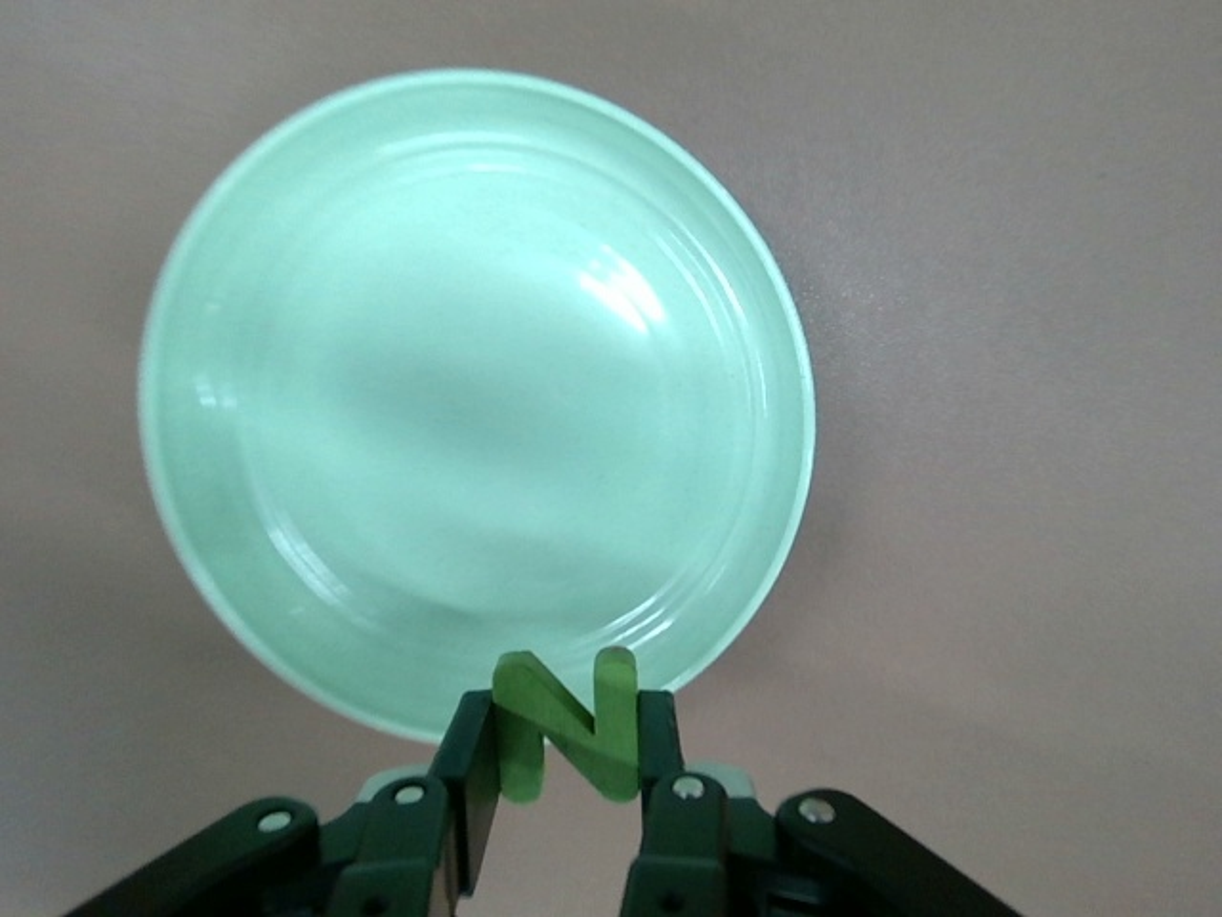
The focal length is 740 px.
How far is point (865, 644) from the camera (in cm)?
24.4
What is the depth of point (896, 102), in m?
0.215
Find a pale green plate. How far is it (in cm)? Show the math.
Position in the image: (478, 390)
Edge pixels: (147, 464), (799, 325)
Apparent size = √((799 − 147)² + (464 − 325)²) = 667 px
True size ≈ 19.5 cm
Depth = focal length × true size / apparent size = 740 × 19.5 / 667 = 21.6 cm
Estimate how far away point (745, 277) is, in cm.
21.1
